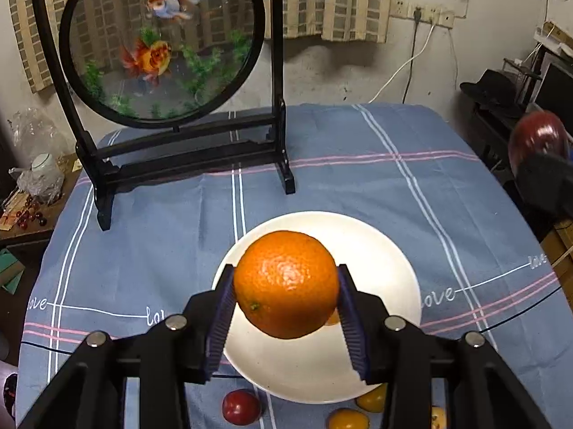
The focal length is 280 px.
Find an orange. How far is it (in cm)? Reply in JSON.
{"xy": [285, 274], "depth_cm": 9.6}
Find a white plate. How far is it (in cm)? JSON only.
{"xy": [308, 370], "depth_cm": 26.9}
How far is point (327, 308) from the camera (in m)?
0.100
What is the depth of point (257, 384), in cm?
23.6
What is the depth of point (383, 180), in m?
0.468
